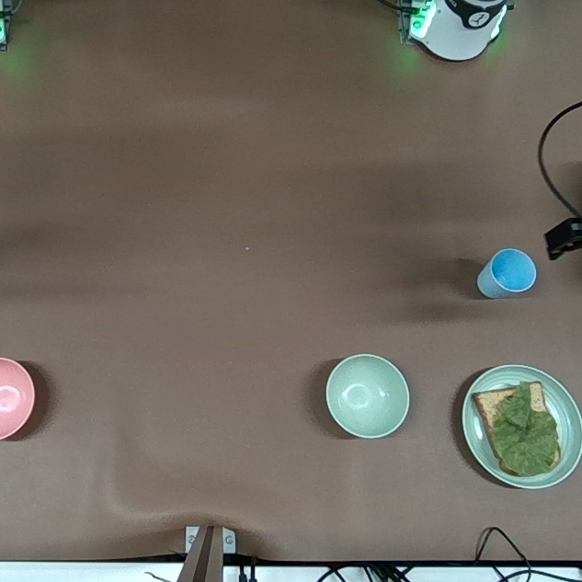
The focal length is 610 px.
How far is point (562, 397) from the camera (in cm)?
100.6
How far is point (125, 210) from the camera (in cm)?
115.9
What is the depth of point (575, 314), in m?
1.072
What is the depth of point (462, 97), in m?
1.226
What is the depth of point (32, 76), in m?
1.262
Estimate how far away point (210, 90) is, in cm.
123.2
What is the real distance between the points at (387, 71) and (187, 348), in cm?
70.9
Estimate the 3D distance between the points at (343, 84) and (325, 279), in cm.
42.5
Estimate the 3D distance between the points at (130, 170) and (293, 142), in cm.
32.8
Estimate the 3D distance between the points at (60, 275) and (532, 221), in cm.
88.5
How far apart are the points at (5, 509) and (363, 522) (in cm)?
57.3
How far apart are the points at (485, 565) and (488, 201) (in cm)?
62.6
